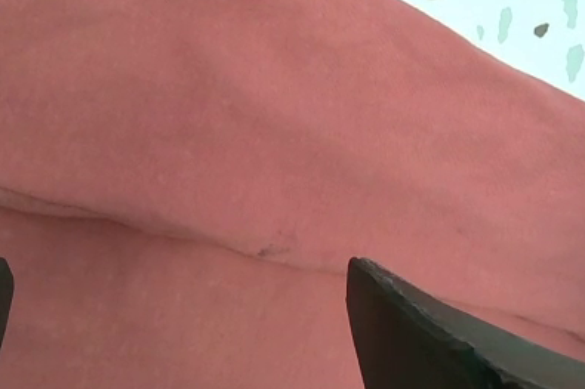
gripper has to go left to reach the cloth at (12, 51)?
Yes.
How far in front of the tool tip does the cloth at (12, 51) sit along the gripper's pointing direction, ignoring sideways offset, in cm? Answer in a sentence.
The forward offset of the cloth at (12, 51) from the gripper's fingertips along the tool axis is 8.4 cm.
